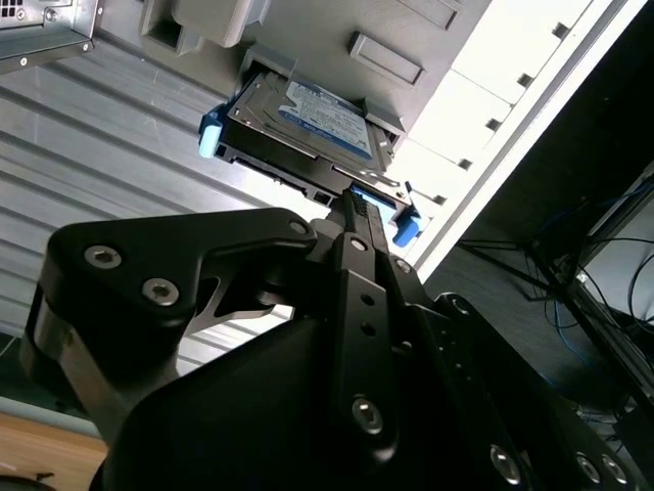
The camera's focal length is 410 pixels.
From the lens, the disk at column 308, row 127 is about 219 millimeters away.
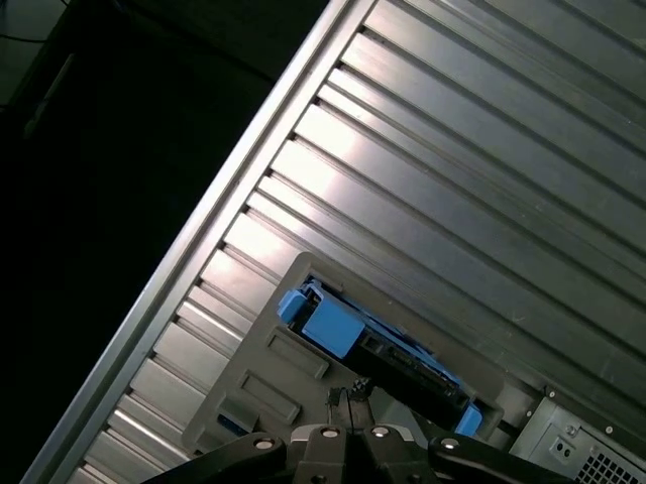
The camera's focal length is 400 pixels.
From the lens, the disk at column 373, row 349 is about 208 millimeters away.
